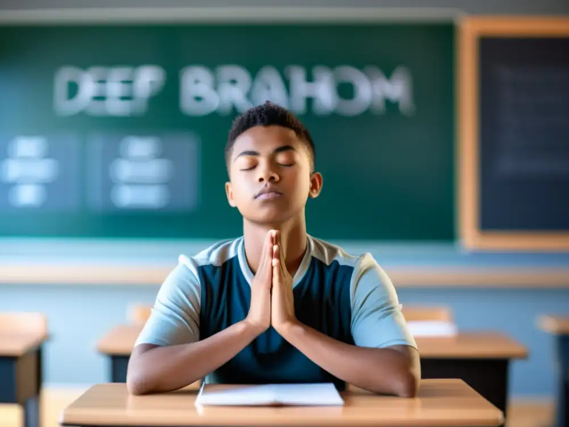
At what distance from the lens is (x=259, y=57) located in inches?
154

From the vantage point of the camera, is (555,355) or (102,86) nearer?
(555,355)

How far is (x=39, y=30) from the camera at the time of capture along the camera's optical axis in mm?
3910

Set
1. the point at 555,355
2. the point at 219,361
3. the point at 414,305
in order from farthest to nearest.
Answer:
the point at 414,305
the point at 555,355
the point at 219,361

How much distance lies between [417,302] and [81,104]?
7.80 ft

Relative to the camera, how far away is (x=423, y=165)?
3904 millimetres

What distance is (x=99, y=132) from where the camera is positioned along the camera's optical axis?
12.9ft

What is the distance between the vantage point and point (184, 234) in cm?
392

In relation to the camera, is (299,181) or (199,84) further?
(199,84)

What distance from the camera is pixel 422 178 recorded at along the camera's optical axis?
3.90m

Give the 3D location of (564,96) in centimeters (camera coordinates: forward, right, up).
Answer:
(389, 168, 70)

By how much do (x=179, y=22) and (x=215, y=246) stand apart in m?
2.69

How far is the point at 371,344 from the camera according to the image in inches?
54.7

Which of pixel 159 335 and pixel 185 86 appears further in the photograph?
pixel 185 86

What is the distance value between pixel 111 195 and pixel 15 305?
3.00 feet

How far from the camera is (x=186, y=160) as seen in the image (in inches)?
155

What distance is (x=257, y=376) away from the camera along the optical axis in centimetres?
145

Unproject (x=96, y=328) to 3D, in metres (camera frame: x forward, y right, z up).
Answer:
(3.97, -1.16, -0.71)

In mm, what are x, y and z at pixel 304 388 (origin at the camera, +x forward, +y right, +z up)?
(1371, 42, -371)

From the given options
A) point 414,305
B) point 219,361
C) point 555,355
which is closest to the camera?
point 219,361

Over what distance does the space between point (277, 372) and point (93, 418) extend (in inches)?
15.9

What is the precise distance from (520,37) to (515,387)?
2120 millimetres

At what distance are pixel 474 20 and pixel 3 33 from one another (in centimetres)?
284
